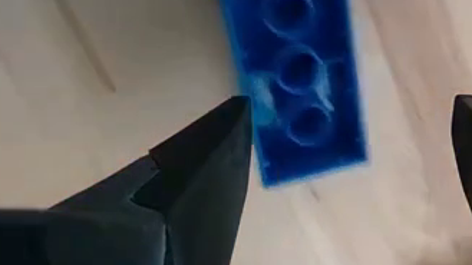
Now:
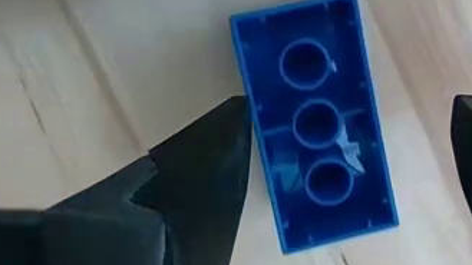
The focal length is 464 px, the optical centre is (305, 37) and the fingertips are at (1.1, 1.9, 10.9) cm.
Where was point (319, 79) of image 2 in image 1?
[303, 29]
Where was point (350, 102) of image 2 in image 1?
[331, 51]
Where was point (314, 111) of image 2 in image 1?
[298, 59]
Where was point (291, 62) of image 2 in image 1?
[276, 11]
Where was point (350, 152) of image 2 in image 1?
[330, 98]
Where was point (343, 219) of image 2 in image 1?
[318, 158]
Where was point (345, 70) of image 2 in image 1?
[327, 20]
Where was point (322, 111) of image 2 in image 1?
[305, 59]
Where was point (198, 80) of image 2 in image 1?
[175, 20]
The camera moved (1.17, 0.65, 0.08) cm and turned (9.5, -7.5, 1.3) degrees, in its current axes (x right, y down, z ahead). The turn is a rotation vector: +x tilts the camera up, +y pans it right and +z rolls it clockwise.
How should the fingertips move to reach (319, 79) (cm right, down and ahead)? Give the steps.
In image 1: (303, 29)
Lens distortion: small
Corrected for the turn = (303, 29) rotated by (-9.5, 7.5, -1.3) degrees = (365, 106)
Disparity in x = 365 - 319 = 46 px
Pixels from centre = 365 - 305 = 60 px
Depth = (focal length * move right - pixels from centre * move ahead) / disparity = (464 * 1.17 - 60 * 0.08) / 46 = (542.88 - 4.8) / 46 = 538.08 / 46 = 11.7 cm
Right of the camera = (x - centre x) * depth / focal length = (319 - 305) * 11.7 / 464 = 0.4 cm
Down from the camera = (y - centre y) * depth / focal length = (79 - 37) * 11.7 / 464 = 1.1 cm
Offset = (right, down, depth) - fingertips = (0.4, 1.1, 11.7) - (1.1, 1.9, 10.9) = (-0.7, -0.8, 0.8) cm
Would closing now pinch that exact spot? maybe
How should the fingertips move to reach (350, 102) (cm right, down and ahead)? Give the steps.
In image 1: (331, 51)
Lens distortion: small
Corrected for the turn = (331, 51) rotated by (-9.5, 7.5, -1.3) degrees = (395, 129)
Disparity in x = 395 - 350 = 45 px
Pixels from centre = 395 - 305 = 90 px
Depth = (focal length * move right - pixels from centre * move ahead) / disparity = (464 * 1.17 - 90 * 0.08) / 45 = (542.88 - 7.2) / 45 = 535.68 / 45 = 11.9 cm
Right of the camera = (x - centre x) * depth / focal length = (350 - 305) * 11.9 / 464 = 1.2 cm
Down from the camera = (y - centre y) * depth / focal length = (102 - 37) * 11.9 / 464 = 1.7 cm
Offset = (right, down, depth) - fingertips = (1.2, 1.7, 11.9) - (1.1, 1.9, 10.9) = (0.1, -0.2, 1.0) cm
Would closing now pinch that exact spot? maybe
